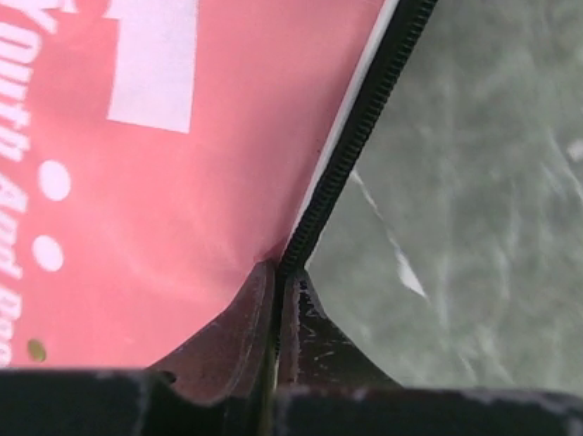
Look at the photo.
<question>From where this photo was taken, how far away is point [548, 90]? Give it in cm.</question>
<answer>21.0cm</answer>
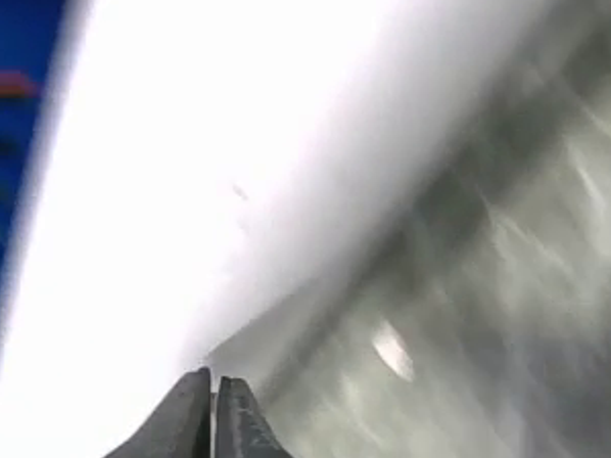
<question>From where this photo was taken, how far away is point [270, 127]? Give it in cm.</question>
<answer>13.2cm</answer>
